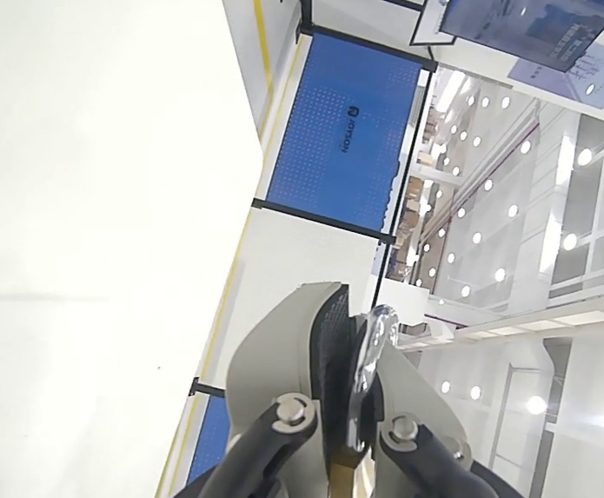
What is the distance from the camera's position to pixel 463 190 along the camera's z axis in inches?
315.75

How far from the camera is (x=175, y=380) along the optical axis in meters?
0.510

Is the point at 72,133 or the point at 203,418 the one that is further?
the point at 203,418

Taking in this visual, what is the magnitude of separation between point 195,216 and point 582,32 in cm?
266.0

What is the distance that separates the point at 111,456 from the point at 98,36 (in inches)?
13.18

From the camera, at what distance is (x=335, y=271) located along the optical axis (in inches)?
125.09

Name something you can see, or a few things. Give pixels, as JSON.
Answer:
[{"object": "silver shackle", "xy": [375, 338]}]

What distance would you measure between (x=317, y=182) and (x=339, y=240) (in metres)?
0.475

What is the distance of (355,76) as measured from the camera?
3.540 meters

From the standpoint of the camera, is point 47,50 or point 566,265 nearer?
point 47,50

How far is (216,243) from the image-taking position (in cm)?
53.2

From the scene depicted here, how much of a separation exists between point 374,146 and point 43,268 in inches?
131.53

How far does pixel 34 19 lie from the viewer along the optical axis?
7.71 inches

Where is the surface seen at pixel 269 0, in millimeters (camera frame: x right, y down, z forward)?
(-182, -1465, 2757)

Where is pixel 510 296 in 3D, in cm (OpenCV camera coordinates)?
(344.5, 74.3, 649.7)

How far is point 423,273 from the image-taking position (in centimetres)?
812.3

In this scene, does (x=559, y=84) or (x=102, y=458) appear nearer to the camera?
(x=102, y=458)

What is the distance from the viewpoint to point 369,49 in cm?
359.2
